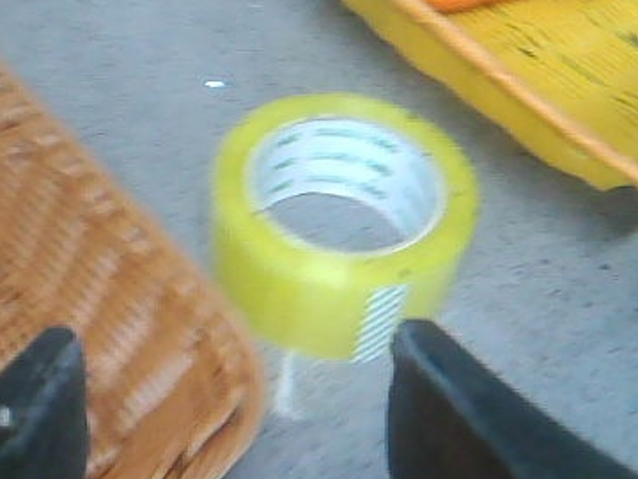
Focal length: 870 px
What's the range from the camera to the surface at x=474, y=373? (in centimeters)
I'd say 9.8 centimeters.
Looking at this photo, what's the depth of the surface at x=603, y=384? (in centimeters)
The camera is 37.7 centimeters from the surface at x=603, y=384.
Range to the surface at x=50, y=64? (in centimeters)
Its depth is about 46.0 centimeters.
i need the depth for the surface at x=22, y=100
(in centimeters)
Estimated at 34.0 centimeters.
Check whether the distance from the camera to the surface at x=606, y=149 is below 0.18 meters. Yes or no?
No
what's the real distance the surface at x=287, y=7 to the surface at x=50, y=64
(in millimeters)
Somewhere around 148 millimeters.
